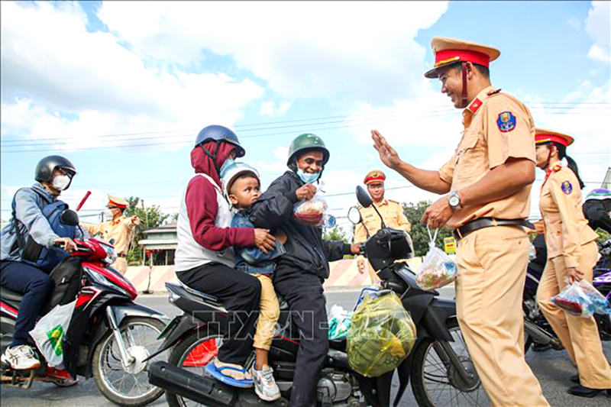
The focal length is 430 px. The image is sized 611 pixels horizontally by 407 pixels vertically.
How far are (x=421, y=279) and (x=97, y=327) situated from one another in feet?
8.90

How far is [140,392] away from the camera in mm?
3518

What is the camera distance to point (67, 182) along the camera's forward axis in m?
4.02

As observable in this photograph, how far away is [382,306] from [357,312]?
0.19 m

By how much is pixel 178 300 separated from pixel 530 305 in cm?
361

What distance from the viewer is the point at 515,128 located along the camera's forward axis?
7.31 ft

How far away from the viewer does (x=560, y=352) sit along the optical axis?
15.6ft

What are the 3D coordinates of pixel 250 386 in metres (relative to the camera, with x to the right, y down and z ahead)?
(-0.34, 1.14, 2.69)

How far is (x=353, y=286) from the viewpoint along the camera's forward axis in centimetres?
1247

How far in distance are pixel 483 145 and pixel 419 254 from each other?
1101 inches

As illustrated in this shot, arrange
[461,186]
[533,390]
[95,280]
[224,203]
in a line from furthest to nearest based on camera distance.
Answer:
[95,280]
[224,203]
[461,186]
[533,390]

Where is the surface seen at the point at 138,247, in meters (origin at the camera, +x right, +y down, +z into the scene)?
(-12.90, 3.36, 33.19)

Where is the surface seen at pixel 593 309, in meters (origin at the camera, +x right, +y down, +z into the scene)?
(2.24, 0.82, 3.33)

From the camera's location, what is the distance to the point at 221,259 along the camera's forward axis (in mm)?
2863

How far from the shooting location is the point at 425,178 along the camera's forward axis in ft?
9.70

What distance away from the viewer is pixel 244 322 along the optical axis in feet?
8.85

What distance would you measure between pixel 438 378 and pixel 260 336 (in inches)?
51.1

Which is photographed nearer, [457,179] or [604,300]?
[457,179]

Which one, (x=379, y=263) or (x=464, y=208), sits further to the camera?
(x=379, y=263)

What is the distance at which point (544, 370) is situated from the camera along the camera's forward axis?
13.7 feet

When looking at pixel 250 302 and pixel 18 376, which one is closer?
pixel 250 302

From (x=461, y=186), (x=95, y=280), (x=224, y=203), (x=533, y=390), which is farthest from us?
(x=95, y=280)

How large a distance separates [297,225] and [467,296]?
1.19m
